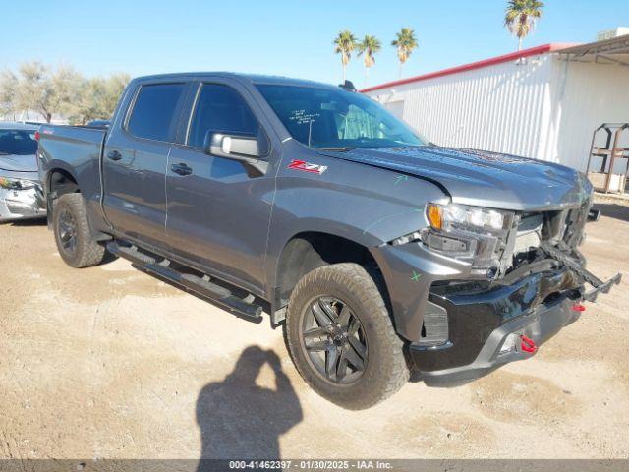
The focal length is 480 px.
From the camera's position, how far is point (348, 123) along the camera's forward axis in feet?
12.2

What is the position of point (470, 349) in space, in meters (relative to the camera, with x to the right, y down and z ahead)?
(0.79, 0.58, 2.45)

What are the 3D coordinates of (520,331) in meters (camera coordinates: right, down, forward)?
(1.07, 0.50, 2.51)

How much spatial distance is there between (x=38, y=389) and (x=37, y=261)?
10.2ft

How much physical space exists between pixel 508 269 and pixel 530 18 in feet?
138

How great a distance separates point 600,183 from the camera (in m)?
15.1

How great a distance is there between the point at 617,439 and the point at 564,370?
77 cm

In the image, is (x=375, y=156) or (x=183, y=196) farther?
(x=183, y=196)

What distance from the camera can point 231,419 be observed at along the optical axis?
2816mm

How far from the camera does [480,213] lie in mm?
2443

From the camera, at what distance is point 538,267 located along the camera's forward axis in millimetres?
2727

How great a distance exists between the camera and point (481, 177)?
8.44ft

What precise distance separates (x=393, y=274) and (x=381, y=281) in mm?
287

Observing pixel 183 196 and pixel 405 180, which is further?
pixel 183 196

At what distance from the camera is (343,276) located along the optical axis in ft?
9.25

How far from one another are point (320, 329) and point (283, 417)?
0.56 metres

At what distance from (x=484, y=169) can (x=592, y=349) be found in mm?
2063

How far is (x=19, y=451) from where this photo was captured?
8.12ft

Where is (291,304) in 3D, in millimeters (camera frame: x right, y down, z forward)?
(-151, 447, 3162)

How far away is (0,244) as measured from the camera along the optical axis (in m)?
6.36

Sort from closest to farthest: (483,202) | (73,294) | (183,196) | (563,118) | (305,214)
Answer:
(483,202)
(305,214)
(183,196)
(73,294)
(563,118)

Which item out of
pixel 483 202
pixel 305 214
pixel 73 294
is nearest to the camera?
pixel 483 202

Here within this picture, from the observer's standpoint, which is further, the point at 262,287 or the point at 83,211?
the point at 83,211
